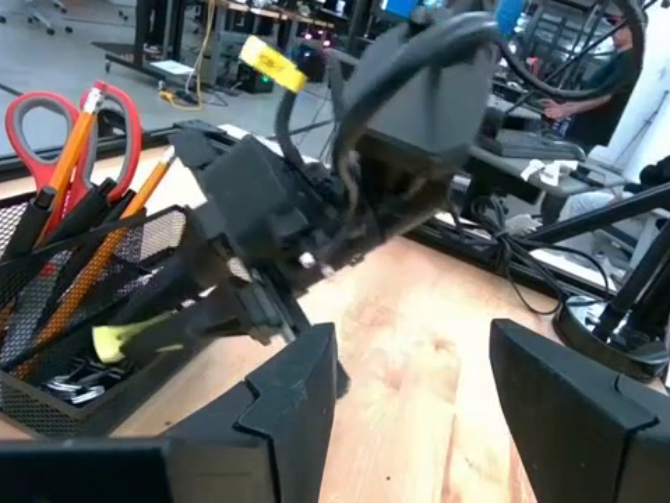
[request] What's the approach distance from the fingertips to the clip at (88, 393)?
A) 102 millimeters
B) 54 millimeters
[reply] A
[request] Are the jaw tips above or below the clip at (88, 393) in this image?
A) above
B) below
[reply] A
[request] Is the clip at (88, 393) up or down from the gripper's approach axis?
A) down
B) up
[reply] A
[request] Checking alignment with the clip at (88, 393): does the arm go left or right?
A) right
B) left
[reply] B
